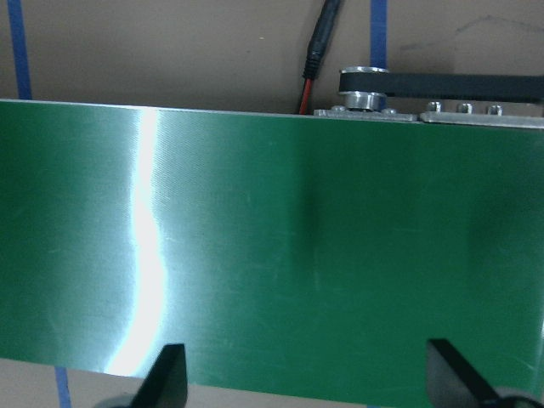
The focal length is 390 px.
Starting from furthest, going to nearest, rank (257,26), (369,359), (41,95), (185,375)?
(41,95)
(257,26)
(369,359)
(185,375)

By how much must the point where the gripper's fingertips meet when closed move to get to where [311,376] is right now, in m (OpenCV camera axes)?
(0.008, 0.035, 0.053)

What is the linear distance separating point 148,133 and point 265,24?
0.11 metres

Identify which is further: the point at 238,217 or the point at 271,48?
the point at 271,48

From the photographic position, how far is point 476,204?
0.19 m

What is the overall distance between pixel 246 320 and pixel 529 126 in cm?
16.9

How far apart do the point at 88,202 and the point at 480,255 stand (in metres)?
0.20

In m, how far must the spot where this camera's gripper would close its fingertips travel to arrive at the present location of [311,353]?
0.06

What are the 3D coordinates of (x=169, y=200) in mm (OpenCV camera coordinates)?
(-56, -1, 206)

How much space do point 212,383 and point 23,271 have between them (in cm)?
12.4

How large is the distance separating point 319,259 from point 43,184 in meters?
0.15

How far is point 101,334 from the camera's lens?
0.732 feet

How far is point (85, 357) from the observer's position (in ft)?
0.74

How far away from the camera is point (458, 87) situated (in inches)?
7.71

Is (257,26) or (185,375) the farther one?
(257,26)

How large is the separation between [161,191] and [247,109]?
90 millimetres

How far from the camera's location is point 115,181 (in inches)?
8.18

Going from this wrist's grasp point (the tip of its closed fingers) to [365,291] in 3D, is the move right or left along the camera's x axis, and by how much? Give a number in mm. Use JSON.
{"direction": "right", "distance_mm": 35}

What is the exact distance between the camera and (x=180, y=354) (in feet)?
0.45

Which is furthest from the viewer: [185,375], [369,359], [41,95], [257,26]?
[41,95]

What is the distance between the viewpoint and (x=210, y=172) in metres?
0.20

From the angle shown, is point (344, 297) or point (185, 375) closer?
point (185, 375)

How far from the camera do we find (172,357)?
0.13 meters

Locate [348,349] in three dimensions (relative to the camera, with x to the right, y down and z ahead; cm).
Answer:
(3.8, 7.9, 20.9)

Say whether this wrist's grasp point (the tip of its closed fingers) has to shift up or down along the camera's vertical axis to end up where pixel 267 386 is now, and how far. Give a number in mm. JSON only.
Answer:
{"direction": "down", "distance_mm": 42}

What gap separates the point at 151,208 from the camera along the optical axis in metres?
0.21

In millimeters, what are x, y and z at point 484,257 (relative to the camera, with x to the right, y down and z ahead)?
(103, 28, 193)
